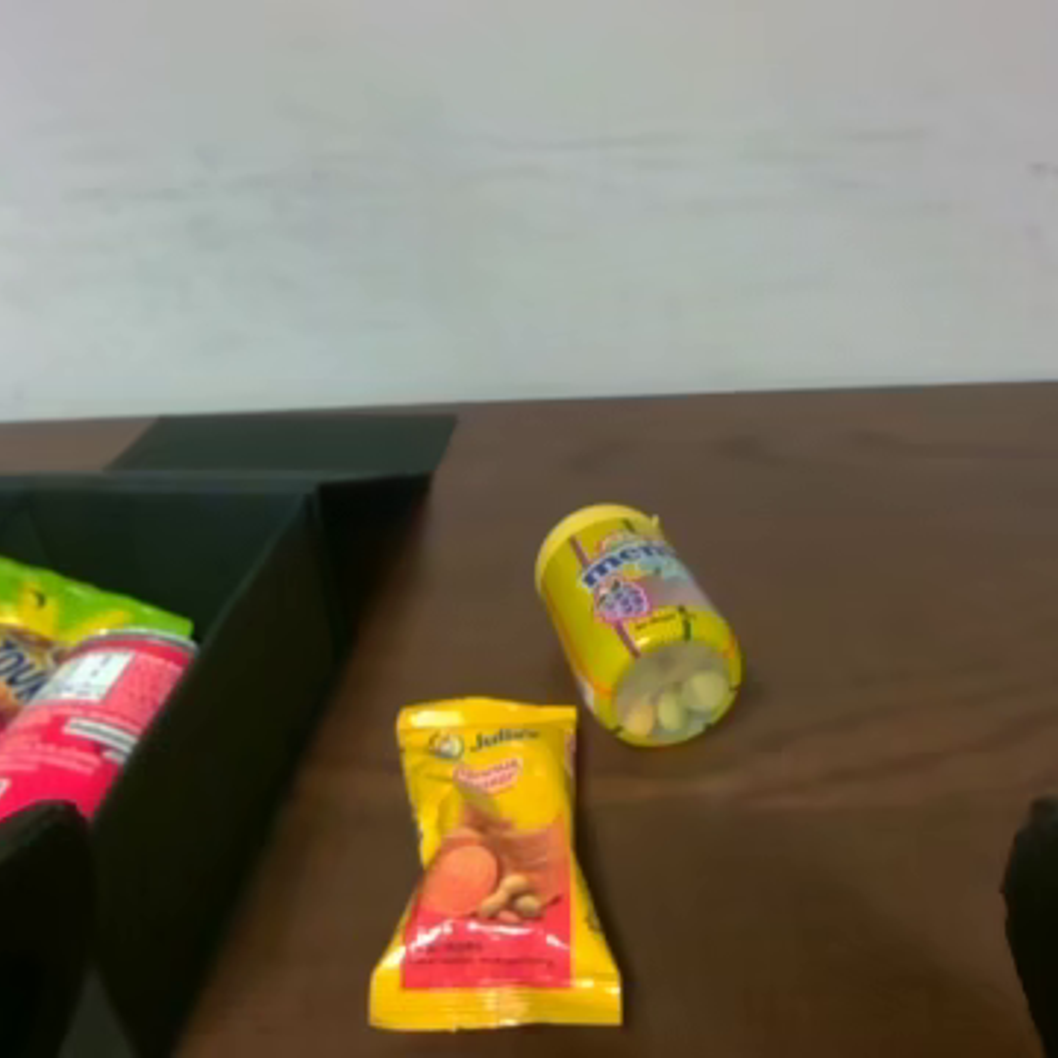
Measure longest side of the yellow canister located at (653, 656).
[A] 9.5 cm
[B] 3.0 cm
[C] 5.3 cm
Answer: A
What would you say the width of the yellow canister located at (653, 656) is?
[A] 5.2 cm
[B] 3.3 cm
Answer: A
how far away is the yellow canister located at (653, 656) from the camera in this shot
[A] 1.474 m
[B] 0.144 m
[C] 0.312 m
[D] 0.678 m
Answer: C
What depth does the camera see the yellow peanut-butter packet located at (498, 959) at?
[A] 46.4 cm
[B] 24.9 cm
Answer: B
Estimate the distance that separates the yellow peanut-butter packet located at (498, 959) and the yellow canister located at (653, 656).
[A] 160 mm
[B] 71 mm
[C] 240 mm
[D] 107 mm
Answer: D
